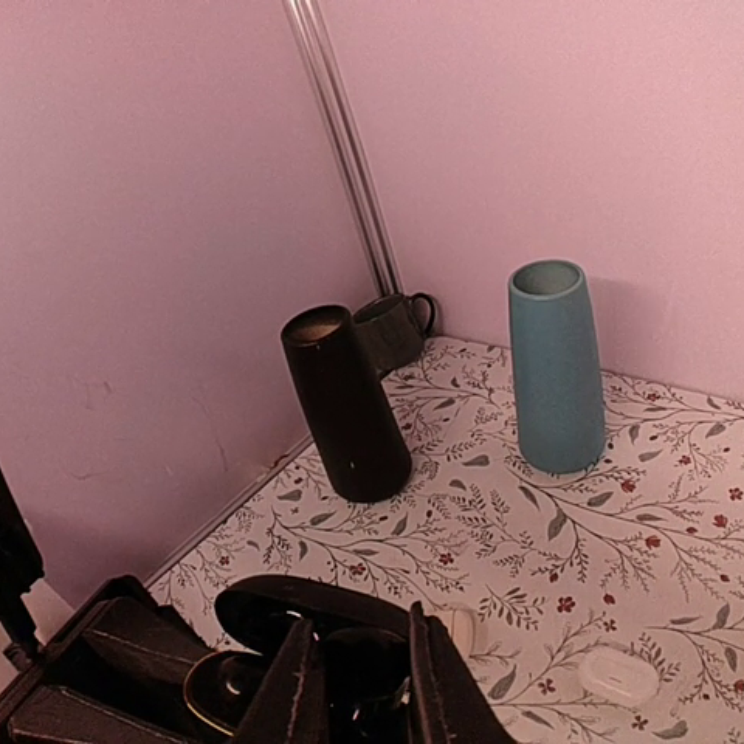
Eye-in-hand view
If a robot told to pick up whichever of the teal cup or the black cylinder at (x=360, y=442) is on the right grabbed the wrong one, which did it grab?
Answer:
The black cylinder
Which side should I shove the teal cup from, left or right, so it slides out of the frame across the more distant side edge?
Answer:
Right
